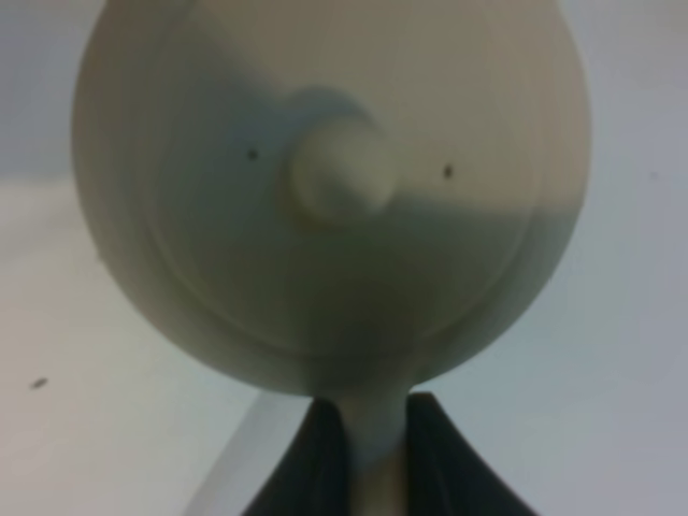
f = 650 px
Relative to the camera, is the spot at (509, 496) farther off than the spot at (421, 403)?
no
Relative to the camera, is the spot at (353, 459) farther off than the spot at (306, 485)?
yes
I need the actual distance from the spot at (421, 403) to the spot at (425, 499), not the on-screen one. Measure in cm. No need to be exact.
approximately 2 cm
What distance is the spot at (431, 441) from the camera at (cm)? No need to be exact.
approximately 10 cm
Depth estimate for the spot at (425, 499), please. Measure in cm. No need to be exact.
approximately 9 cm
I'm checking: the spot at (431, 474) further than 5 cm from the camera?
yes
